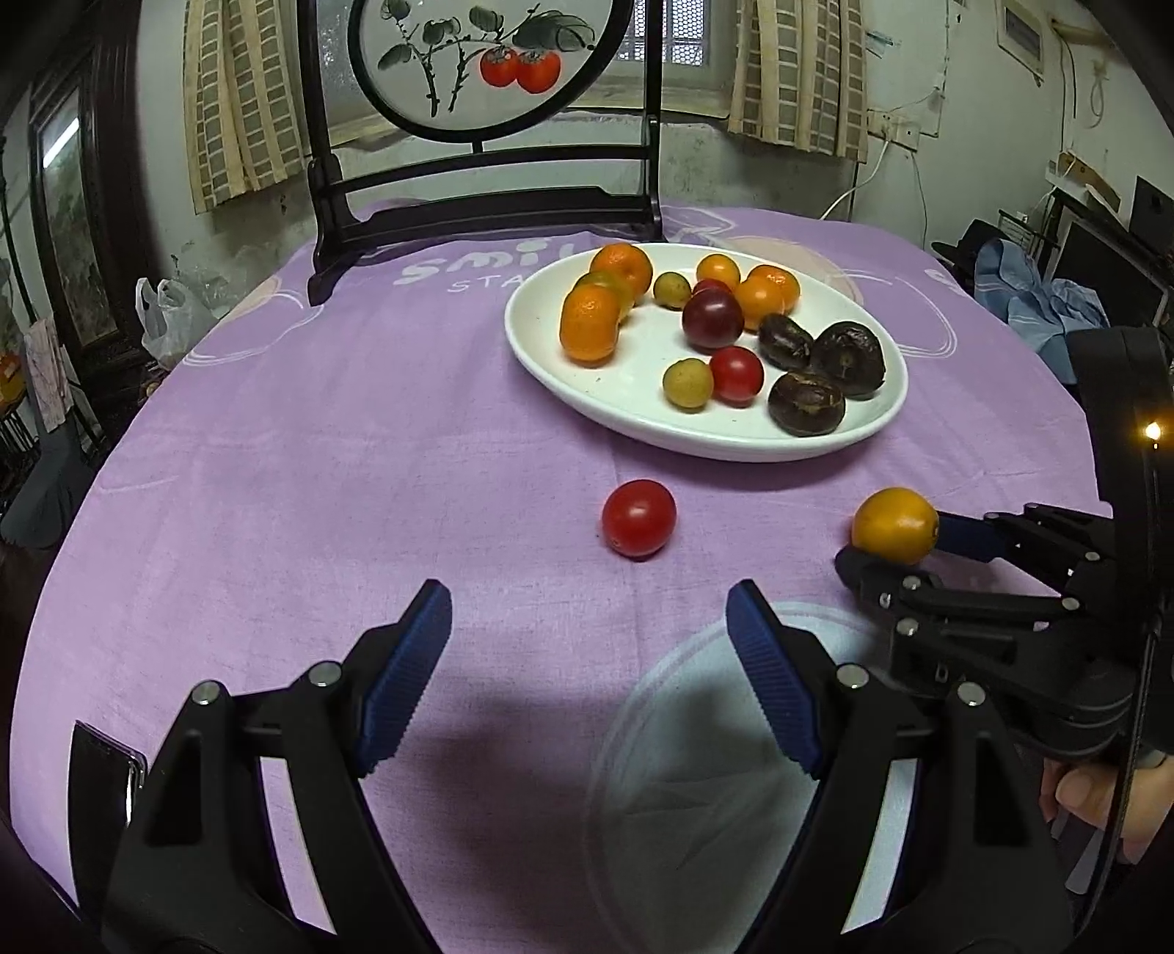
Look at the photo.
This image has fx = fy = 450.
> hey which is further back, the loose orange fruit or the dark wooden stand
the dark wooden stand
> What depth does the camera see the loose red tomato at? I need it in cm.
16.7 cm
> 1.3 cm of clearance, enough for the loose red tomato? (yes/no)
no
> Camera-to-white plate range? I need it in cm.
18.5 cm
